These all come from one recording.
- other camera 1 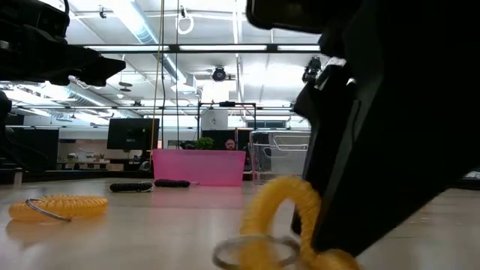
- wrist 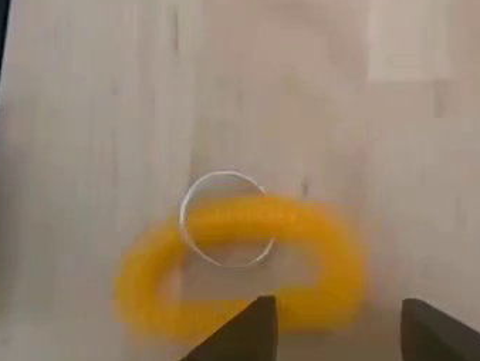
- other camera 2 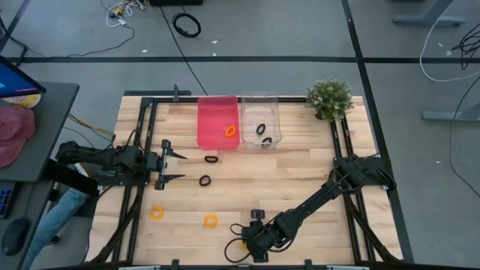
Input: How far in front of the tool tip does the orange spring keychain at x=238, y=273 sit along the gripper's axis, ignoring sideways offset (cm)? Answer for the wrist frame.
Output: 1.4 centimetres
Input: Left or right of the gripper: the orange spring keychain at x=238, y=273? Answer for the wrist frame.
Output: left
